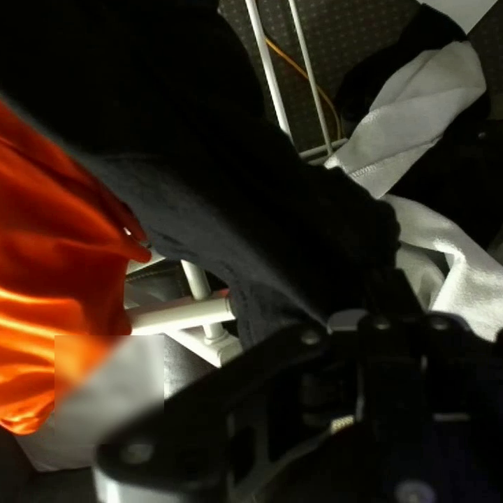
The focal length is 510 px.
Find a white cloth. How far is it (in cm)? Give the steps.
Location: (436, 84)
Endpoints: (381, 89), (435, 142)
Apparent size = sqrt((435 - 381)**2 + (142 - 89)**2) = 76 px
Real size ~ 9.3 cm
Distance = focal length * real size / apparent size = 510 * 9.3 / 76 = 62.4 cm
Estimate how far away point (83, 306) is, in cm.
26.2
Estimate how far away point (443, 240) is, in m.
0.576
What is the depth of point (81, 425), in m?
1.115
